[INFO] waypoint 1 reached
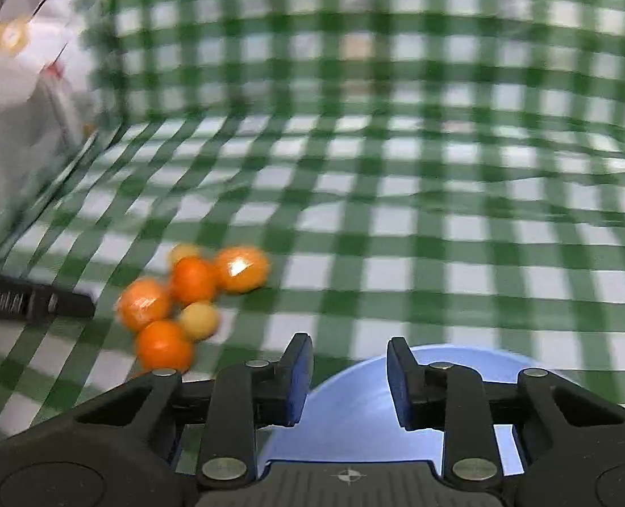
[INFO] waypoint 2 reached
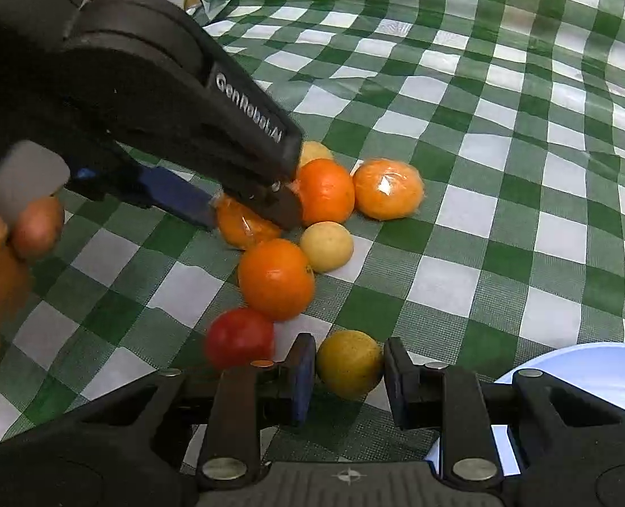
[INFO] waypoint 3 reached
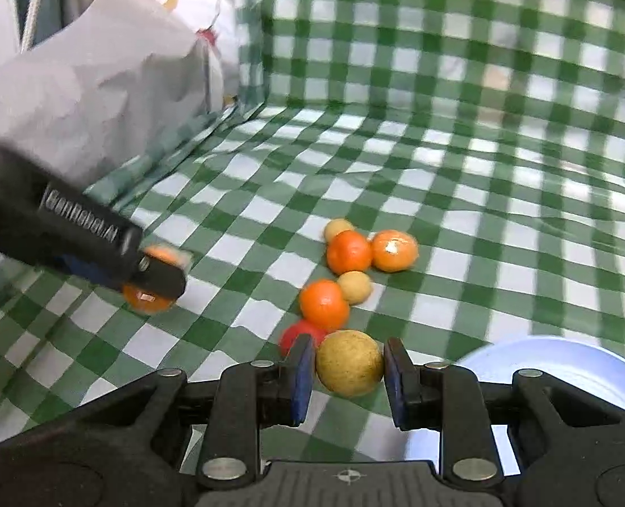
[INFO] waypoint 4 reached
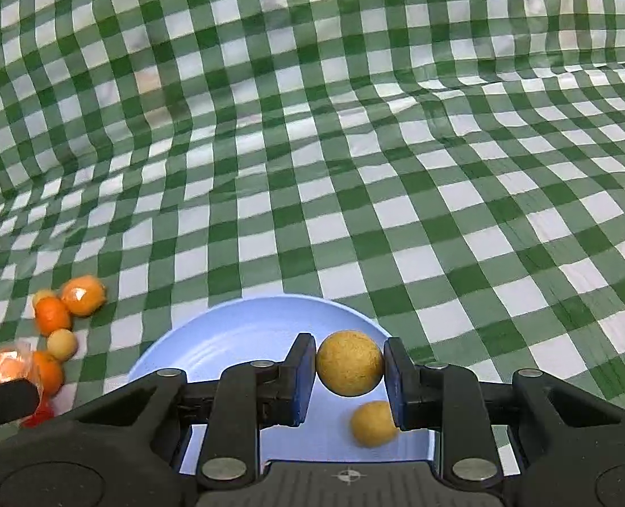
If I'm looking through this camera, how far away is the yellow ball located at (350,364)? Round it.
about 13 centimeters
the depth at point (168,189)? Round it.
about 46 centimeters
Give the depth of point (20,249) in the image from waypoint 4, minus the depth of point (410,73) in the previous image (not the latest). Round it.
-9 centimeters
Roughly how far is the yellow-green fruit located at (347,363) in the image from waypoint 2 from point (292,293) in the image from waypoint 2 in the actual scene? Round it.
about 6 centimeters
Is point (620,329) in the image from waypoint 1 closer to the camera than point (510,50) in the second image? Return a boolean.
true
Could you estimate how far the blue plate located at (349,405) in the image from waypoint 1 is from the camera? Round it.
about 22 centimeters
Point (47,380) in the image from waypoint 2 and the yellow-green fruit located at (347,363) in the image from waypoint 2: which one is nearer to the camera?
the yellow-green fruit located at (347,363) in the image from waypoint 2
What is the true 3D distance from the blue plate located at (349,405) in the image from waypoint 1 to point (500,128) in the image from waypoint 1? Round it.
about 37 centimeters
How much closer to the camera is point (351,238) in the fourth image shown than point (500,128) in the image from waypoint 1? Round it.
9 centimeters
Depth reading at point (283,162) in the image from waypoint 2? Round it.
about 13 centimeters
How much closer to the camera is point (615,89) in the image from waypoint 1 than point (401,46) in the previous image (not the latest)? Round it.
12 centimeters
